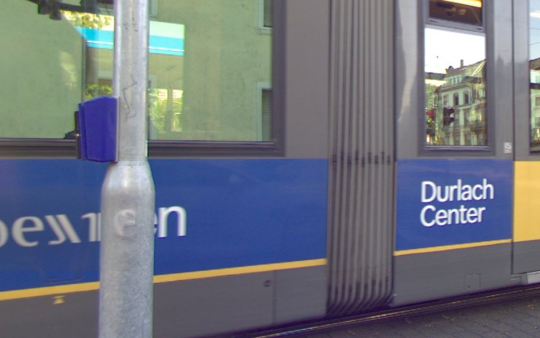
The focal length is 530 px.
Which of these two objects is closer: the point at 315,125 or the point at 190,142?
the point at 190,142

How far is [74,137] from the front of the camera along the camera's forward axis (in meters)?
1.60

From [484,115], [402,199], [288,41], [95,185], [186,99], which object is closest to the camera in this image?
[95,185]

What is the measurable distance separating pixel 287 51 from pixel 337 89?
1.36ft

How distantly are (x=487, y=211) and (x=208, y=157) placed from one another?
215 cm

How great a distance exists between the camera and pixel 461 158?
3.71 m

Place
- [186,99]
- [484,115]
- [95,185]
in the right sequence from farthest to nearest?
[484,115] > [186,99] > [95,185]

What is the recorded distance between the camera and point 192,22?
116 inches

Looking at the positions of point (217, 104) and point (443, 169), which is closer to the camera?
point (217, 104)

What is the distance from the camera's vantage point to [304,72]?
3366 mm

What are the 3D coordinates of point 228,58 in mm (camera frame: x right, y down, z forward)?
(-231, -608, 3108)

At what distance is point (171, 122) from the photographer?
10.5ft

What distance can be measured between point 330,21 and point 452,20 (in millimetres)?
991

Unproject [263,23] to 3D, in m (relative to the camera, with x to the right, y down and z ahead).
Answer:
(-0.03, -0.83, 3.20)

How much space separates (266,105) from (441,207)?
145 cm

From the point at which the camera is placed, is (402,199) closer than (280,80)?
No

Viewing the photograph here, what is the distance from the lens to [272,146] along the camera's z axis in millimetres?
3303

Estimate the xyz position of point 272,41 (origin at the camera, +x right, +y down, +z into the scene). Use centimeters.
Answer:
(2, -75, 327)

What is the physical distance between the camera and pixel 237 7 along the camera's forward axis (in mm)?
3112

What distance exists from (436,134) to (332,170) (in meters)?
0.87

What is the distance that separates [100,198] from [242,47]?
1093mm

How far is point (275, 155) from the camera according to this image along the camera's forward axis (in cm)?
328

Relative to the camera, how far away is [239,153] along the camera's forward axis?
3162 mm
